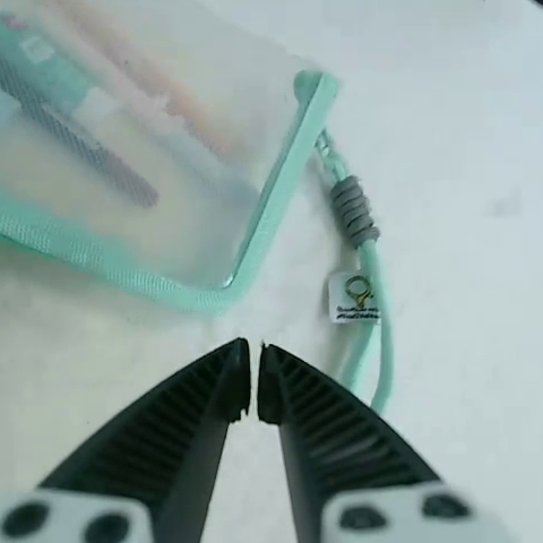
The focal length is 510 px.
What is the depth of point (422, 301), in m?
0.271
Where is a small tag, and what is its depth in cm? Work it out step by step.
Pixel: (352, 300)
Edge pixels: (353, 271), (354, 320)
Apparent size = sqrt((354 - 353)^2 + (320 - 271)^2) = 49 px
Real size: about 2.5 cm
Distance from the camera = focal length * real size / apparent size = 510 * 2.5 / 49 = 26.0 cm
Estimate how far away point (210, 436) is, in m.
0.108
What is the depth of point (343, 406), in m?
0.105
